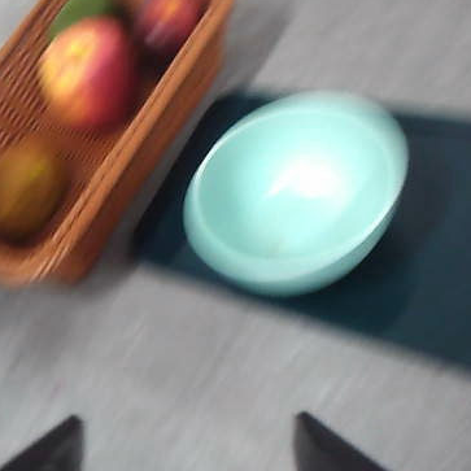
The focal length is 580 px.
<question>is it lined up with the red-and-yellow apple within 40 millimeters or not</question>
<answer>nope</answer>
<question>I need to center on the yellow-brown fruit. Shift left or right? Use a full sentence.</question>
<answer>In the photo, the yellow-brown fruit is found to the left of the gripper.</answer>
<question>Along the direction of approach, how far does the red-and-yellow apple lie ahead of the tips, in mm? Use a full sentence.</question>
<answer>To be level with the red-and-yellow apple, the gripper must still advance 364 millimeters.</answer>
<question>would 200 millimeters of forward travel leave the gripper short of the yellow-brown fruit</question>
<answer>yep</answer>
